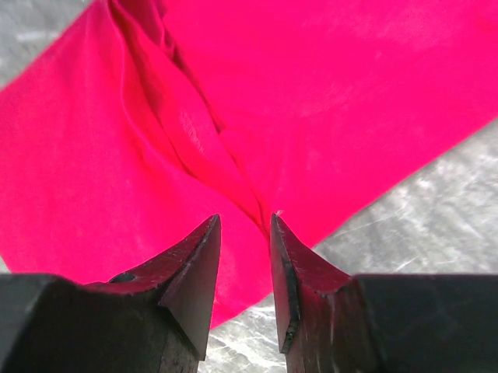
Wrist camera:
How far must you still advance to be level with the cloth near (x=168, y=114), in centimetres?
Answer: about 10.2 cm
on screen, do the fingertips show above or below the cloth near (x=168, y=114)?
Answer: below
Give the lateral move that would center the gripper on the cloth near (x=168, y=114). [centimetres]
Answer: left by 5.9 cm
